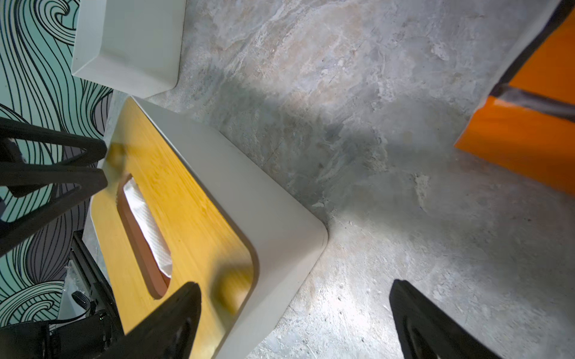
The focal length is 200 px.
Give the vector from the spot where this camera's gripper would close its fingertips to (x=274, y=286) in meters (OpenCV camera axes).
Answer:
(-0.011, 0.006, 0.017)

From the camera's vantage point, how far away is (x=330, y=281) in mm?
168

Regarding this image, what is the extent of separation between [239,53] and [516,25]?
0.239 m

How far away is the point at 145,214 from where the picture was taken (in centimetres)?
15.1

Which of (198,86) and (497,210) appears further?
(198,86)

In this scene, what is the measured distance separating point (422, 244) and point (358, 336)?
8.1 cm

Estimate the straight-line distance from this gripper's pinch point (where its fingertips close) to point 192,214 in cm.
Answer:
6.8

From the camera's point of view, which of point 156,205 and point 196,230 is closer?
point 196,230

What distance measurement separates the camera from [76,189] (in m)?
0.174

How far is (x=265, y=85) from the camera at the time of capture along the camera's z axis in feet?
0.715

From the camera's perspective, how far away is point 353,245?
6.31 inches

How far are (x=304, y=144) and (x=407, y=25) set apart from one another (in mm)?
113

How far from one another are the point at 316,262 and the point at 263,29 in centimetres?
23.3

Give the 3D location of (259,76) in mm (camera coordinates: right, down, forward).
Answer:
(-37, -104, 223)

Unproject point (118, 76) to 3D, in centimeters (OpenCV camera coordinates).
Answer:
(-26.2, -14.1, 30.2)

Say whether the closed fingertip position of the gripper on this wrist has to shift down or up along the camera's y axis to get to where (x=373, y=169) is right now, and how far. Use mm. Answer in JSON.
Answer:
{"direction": "up", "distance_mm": 56}

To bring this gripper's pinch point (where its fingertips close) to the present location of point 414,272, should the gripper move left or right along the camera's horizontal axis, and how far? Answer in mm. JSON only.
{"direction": "right", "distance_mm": 83}

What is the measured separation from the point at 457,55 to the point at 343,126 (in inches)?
3.30

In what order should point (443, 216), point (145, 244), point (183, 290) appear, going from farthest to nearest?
point (145, 244) → point (443, 216) → point (183, 290)

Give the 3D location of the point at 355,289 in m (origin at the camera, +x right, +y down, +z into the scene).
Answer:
(0.049, 0.082, 0.158)

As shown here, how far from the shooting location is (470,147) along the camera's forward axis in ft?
0.371

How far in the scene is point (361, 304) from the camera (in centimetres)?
15.4

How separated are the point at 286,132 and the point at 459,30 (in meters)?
0.143

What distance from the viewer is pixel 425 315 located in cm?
7.5

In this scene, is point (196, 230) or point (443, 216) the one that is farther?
point (443, 216)

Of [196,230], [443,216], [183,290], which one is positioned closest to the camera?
[183,290]

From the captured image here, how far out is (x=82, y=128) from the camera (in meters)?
0.514
